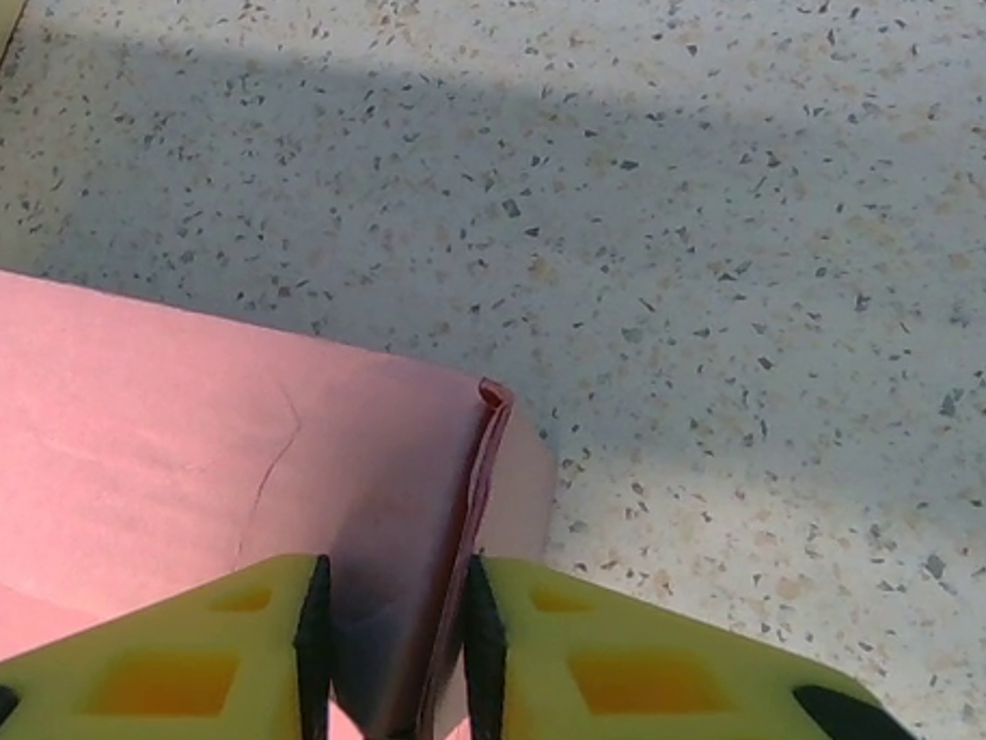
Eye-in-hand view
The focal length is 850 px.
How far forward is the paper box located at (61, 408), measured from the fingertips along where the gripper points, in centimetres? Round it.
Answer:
Approximately 2 centimetres.
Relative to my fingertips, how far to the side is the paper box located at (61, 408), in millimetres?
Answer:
43 millimetres left, more or less.
